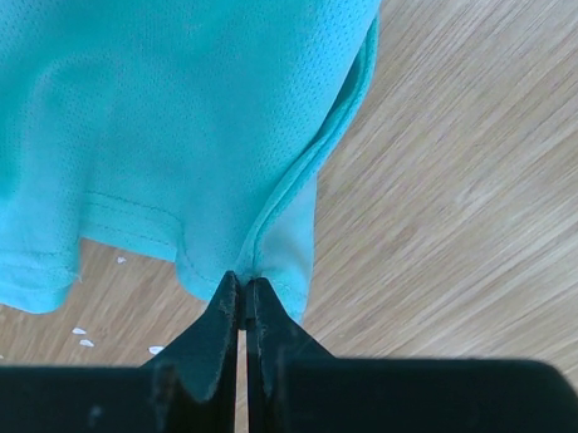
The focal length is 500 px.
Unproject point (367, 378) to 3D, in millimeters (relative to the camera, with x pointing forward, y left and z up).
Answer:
(34, -5, -11)

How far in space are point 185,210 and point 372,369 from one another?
0.158m

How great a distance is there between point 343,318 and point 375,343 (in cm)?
2.6

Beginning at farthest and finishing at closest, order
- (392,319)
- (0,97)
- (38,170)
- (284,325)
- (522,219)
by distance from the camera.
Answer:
(392,319), (522,219), (38,170), (0,97), (284,325)

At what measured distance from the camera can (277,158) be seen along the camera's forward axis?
0.494 feet

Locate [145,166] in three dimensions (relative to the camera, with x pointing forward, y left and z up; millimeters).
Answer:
(176, 52, 18)

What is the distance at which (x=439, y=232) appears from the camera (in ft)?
0.645

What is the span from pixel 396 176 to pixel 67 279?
13.1 cm

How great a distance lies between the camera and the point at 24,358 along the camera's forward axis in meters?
0.271

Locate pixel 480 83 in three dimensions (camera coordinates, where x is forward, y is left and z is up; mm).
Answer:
(156, -59, 41)

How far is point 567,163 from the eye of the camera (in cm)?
17.4

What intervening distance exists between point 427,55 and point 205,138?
74 millimetres

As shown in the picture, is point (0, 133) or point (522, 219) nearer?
point (0, 133)

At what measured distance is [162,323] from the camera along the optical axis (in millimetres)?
243

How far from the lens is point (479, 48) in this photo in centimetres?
14.9

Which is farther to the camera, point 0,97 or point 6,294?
point 6,294

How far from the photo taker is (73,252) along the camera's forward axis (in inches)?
7.23

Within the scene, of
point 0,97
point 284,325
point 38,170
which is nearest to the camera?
point 284,325

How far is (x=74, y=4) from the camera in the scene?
12.9cm

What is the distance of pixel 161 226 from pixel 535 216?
14.3 cm

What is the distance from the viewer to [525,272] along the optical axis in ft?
0.687

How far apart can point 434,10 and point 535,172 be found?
0.071m

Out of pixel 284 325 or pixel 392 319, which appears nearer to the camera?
pixel 284 325
